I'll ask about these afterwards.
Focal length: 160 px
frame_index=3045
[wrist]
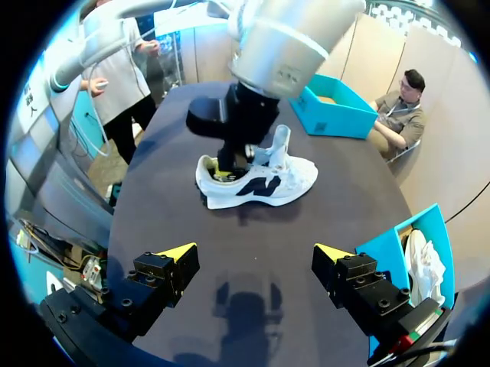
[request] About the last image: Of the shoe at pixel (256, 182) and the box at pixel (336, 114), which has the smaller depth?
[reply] The shoe is closer.
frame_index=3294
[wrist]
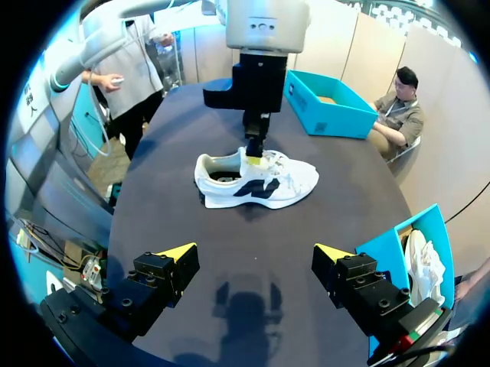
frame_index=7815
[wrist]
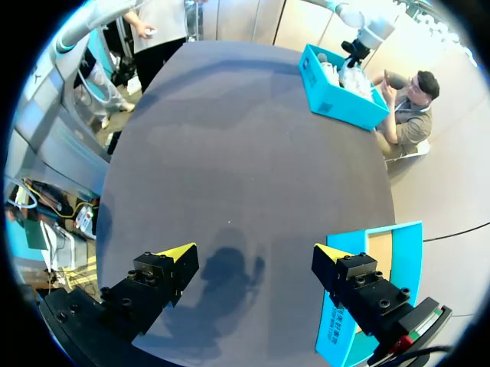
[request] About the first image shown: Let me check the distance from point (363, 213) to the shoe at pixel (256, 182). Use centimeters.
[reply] My estimate is 32.0 centimetres.
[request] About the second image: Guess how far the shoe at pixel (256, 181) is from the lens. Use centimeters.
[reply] The camera is 32.4 centimetres from the shoe at pixel (256, 181).
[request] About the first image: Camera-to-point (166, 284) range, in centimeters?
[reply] Its depth is about 6.3 centimetres.
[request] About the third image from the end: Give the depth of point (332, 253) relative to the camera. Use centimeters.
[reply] Maybe 9.3 centimetres.
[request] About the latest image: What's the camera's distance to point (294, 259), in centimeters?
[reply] The depth is 34.5 centimetres.
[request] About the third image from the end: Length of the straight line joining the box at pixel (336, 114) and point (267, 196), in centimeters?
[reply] ~38.6 centimetres
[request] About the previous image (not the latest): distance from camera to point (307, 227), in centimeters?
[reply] The depth is 35.6 centimetres.
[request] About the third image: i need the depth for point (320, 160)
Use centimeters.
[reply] It's roughly 43.9 centimetres from the lens.
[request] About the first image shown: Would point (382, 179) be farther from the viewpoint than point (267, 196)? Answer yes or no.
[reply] yes
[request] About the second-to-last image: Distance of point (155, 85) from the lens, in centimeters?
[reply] 72.2 centimetres from the camera.
